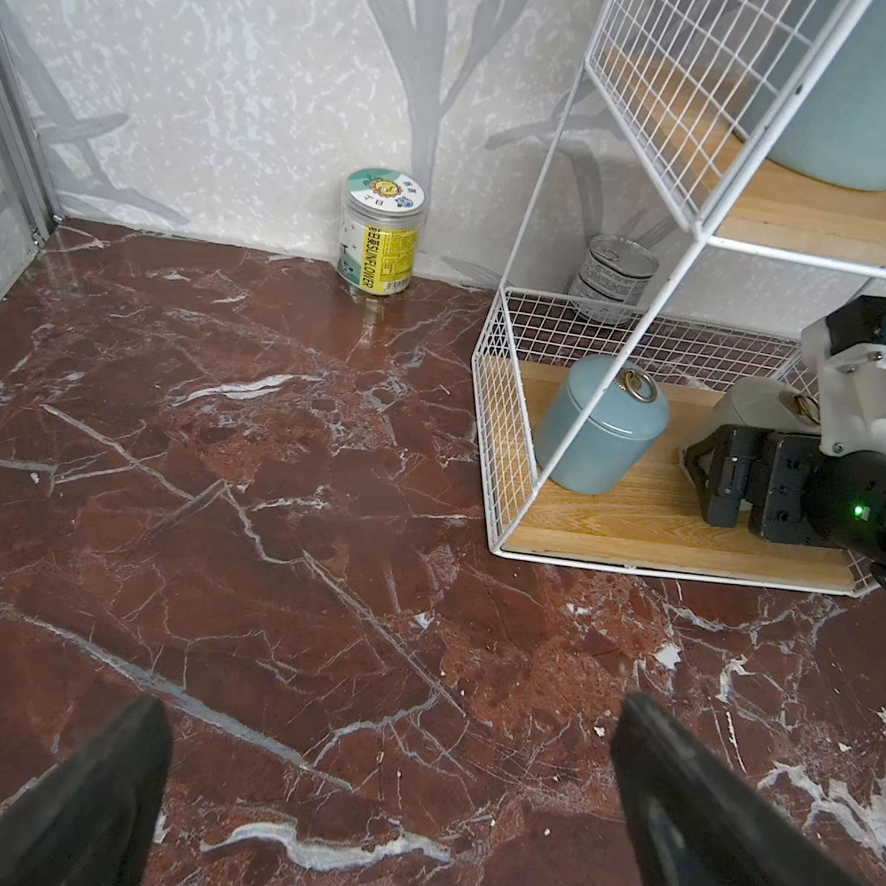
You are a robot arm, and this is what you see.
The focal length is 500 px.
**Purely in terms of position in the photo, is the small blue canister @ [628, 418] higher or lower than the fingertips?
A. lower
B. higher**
B. higher

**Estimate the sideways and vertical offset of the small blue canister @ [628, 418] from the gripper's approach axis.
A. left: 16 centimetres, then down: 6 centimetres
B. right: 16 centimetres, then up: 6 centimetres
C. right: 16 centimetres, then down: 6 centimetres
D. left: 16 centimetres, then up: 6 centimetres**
C. right: 16 centimetres, then down: 6 centimetres

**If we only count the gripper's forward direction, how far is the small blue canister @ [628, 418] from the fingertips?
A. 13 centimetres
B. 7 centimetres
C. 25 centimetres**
C. 25 centimetres

